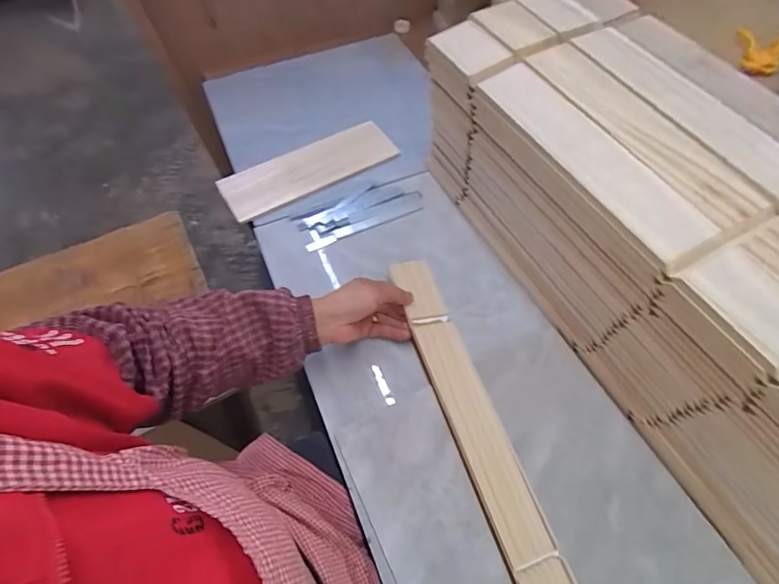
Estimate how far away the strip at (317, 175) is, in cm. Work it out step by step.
Endpoints: (225, 204), (389, 138)
Real size ≈ 28.4 cm
Size in pixels = √((389 − 225)² + (204 − 138)²) = 177 px
Focal length ≈ 410 px
Distance from the camera = focal length × real size ÷ size in pixels = 410 × 28.4 ÷ 177 = 65.8 cm
